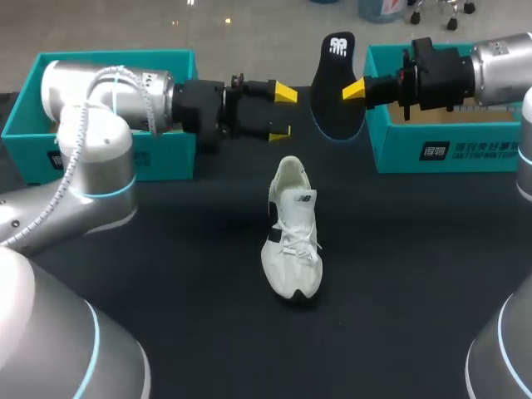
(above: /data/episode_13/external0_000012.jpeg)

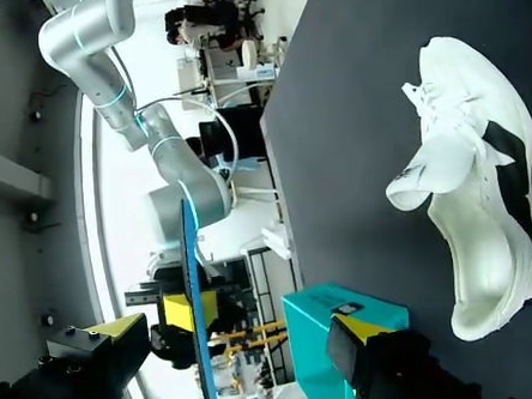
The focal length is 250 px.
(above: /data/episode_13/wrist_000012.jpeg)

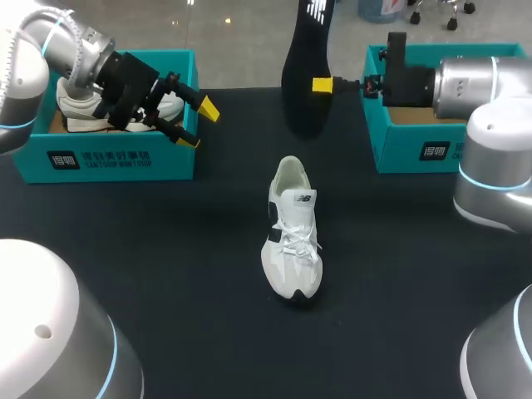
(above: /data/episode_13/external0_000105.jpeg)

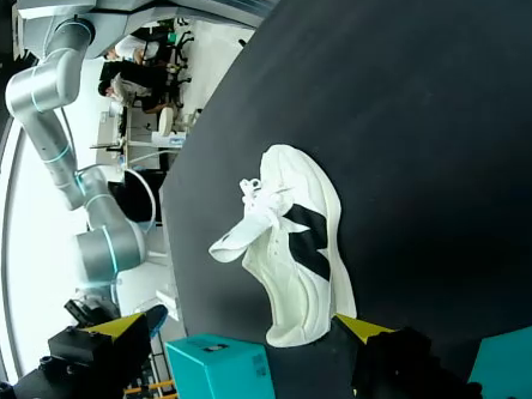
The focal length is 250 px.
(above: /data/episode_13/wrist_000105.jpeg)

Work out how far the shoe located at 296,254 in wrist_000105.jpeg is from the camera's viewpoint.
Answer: 0.29 metres.
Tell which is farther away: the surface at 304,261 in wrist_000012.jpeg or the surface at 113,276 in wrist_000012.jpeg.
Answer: The surface at 113,276 in wrist_000012.jpeg.
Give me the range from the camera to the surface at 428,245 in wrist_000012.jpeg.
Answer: 0.31 metres.
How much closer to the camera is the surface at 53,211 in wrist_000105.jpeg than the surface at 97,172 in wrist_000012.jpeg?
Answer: 0.53 metres.
